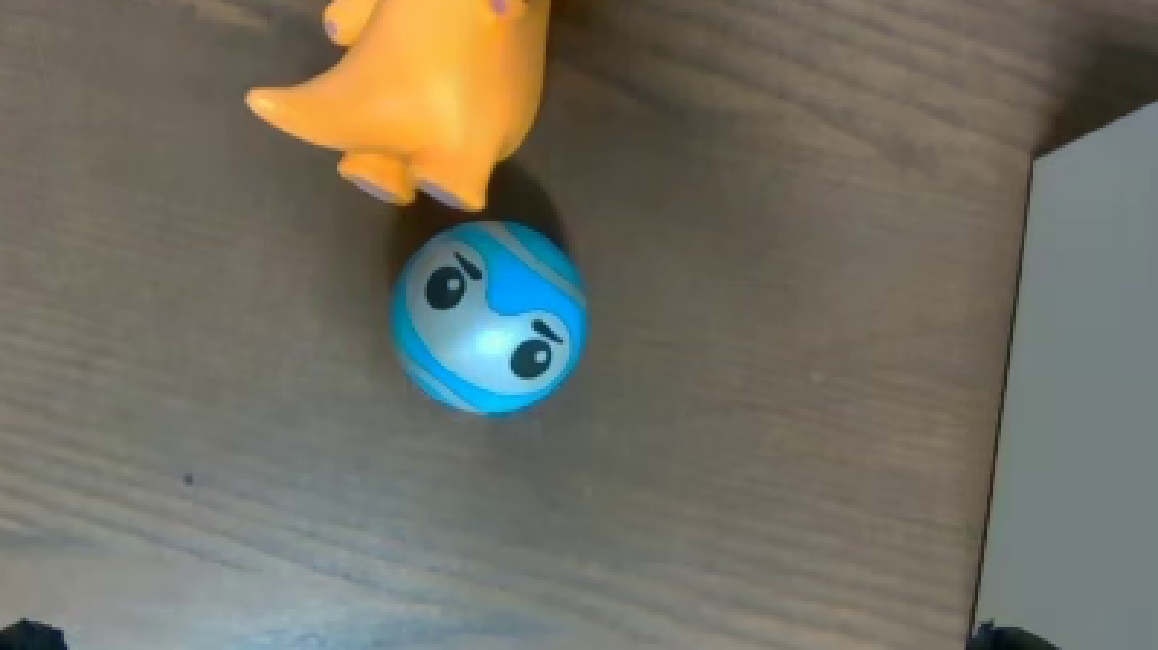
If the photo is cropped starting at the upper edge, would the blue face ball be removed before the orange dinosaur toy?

no

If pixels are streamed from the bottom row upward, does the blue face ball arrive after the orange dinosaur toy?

no

